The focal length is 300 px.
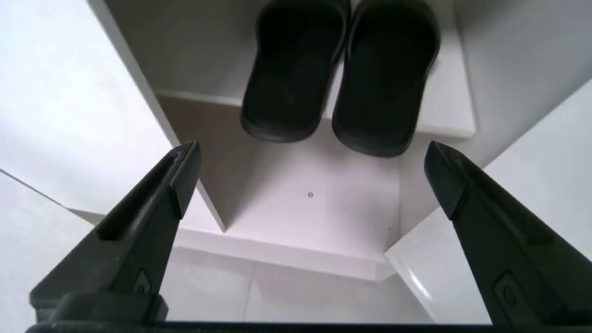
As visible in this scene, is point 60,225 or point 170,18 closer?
point 170,18

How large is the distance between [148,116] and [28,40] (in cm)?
7.5

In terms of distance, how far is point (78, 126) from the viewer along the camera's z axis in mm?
246

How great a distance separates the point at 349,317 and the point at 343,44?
1.485ft

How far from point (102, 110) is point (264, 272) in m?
0.417

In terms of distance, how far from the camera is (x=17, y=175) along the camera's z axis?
0.374 metres

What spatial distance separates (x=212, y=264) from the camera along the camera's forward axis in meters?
0.559

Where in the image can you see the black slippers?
(379, 79)

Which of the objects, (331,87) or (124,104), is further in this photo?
(331,87)

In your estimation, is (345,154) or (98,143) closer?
(98,143)

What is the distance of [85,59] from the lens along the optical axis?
0.586 feet

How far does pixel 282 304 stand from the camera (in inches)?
20.65

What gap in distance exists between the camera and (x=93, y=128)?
24.3cm

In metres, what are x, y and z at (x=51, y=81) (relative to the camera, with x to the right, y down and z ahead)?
(-0.165, -0.056, 0.203)

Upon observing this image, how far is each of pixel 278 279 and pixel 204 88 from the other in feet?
1.243

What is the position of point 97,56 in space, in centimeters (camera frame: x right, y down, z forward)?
(-11.5, -6.3, 17.5)

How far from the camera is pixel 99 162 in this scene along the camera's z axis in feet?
0.976

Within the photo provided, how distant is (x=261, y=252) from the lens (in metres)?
0.563
